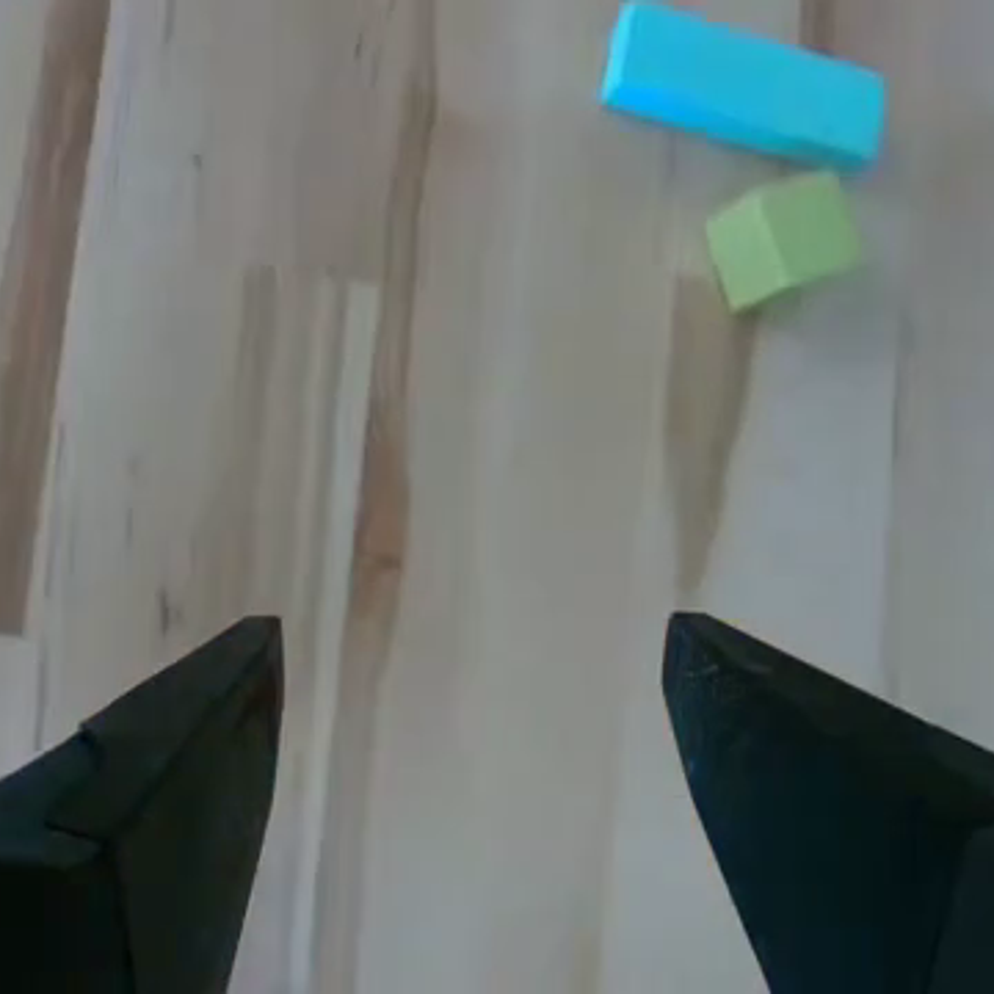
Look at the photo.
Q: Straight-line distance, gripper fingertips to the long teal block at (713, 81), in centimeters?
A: 24.6 centimeters.
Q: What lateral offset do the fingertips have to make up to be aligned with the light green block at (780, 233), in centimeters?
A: 10.1 centimeters right.
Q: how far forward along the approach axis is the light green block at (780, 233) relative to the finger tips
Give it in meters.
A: 0.181 meters.
